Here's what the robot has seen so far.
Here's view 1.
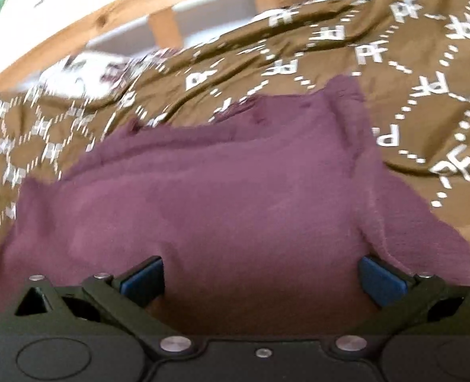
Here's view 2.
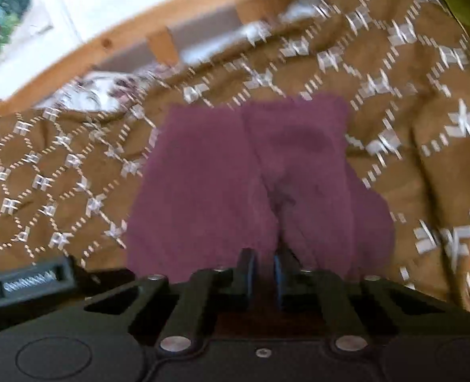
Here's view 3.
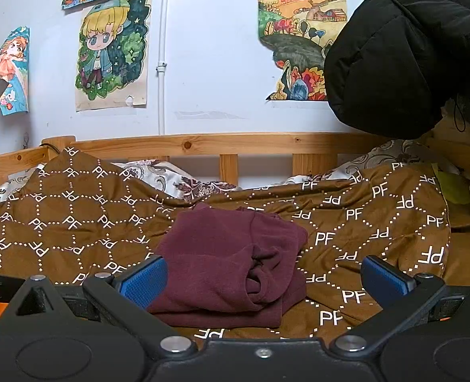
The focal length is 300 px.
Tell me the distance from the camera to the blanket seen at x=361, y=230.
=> 0.486 m
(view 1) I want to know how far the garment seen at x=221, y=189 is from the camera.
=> 0.217 m
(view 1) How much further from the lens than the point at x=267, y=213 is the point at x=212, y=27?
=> 0.302 m
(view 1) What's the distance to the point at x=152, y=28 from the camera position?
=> 0.467 m
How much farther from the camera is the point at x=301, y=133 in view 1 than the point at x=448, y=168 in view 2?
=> 0.065 m
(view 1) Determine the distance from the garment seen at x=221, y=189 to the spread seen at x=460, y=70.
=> 0.231 m
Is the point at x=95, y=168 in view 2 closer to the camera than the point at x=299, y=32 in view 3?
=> yes
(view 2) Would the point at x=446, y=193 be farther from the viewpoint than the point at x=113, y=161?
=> no
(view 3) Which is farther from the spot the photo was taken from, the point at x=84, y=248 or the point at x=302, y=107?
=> the point at x=302, y=107
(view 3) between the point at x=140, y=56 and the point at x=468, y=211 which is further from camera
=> the point at x=140, y=56
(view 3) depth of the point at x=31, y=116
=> 0.872 m
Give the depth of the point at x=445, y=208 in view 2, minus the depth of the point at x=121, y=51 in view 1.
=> -0.339 m
